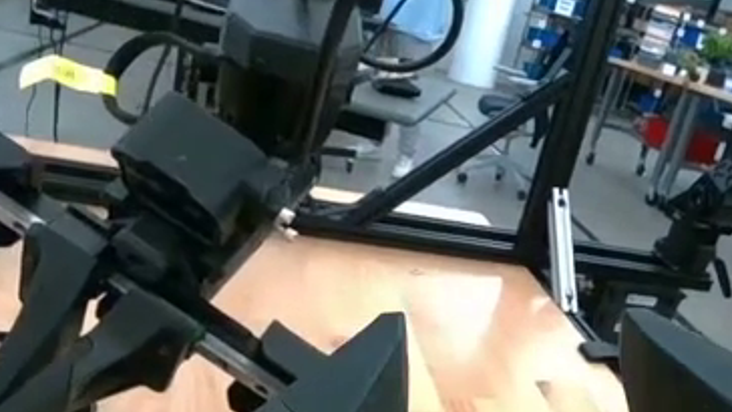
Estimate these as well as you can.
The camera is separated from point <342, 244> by 28.0 in.
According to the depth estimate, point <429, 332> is 22.3 in from the camera.
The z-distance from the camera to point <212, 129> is 9.8 in.
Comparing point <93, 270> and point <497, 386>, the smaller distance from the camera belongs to point <93, 270>.
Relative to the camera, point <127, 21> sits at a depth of 47.9 in.
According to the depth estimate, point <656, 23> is 183.7 in from the camera.
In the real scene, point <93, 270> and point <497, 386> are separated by 13.6 in, point to point.
